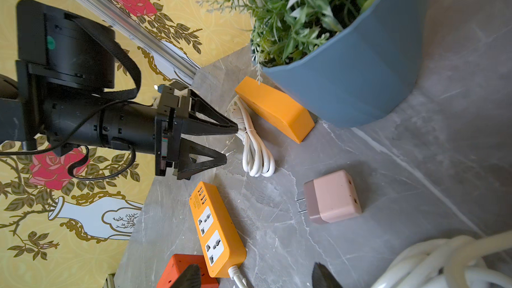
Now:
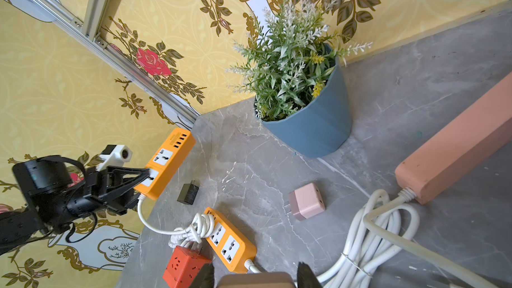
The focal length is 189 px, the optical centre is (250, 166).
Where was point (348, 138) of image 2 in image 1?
[410, 95]
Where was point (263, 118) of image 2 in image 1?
[265, 63]
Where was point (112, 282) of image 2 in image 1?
[121, 251]
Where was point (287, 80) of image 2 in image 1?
out of view
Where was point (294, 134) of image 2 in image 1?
[318, 91]
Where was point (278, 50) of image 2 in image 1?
out of view
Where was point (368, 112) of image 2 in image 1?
[456, 45]
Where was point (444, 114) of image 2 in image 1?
out of view
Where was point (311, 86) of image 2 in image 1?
out of view
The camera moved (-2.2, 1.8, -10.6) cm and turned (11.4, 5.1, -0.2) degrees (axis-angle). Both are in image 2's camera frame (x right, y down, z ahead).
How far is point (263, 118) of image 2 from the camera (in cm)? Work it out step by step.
In image 1: (265, 63)
Lens distortion: small, but non-square pixels can throw off triangulation
Depth ~ 28.3 cm
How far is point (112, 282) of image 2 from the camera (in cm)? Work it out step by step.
In image 1: (121, 251)
Lens distortion: small, but non-square pixels can throw off triangulation
Depth ~ 63.8 cm
